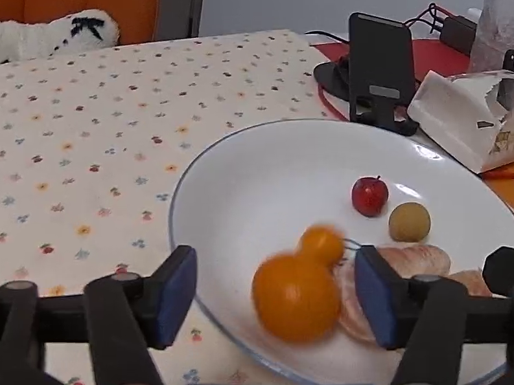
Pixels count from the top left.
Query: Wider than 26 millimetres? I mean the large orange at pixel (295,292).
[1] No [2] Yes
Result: 2
